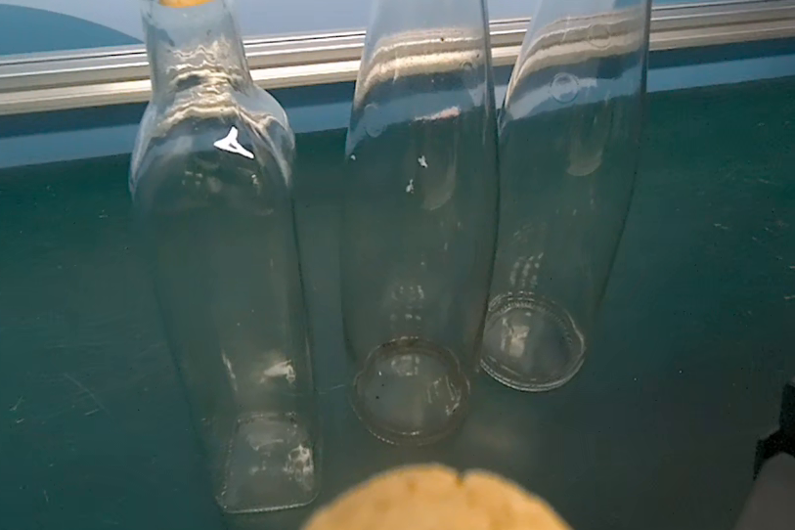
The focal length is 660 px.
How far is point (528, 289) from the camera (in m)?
0.335
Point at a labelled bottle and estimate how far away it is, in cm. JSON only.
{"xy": [214, 151], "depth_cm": 20.3}
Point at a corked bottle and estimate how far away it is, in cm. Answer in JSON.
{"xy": [422, 134], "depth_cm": 24.4}
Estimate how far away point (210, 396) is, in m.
0.263
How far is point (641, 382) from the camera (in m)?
0.392
